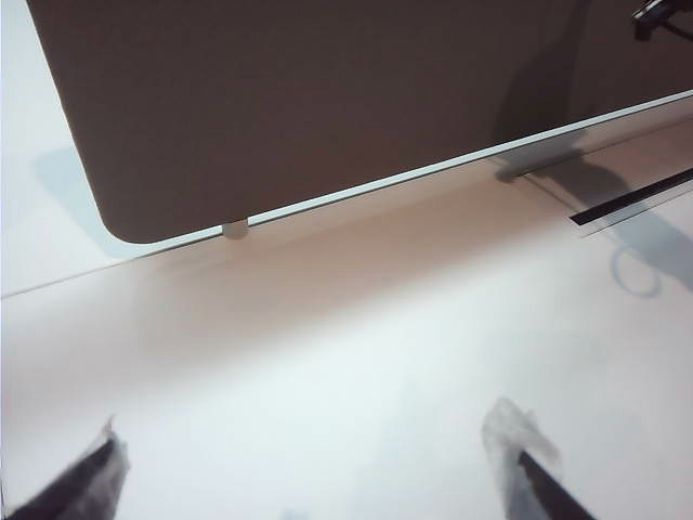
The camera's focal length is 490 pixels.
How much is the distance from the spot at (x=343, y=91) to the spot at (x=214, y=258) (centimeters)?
17.7

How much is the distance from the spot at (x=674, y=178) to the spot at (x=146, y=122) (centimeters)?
57.9

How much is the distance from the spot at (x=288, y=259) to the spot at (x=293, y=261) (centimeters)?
0.5

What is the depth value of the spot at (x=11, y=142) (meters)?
0.509

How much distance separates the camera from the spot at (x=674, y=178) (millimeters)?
587

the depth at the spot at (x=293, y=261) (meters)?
0.432

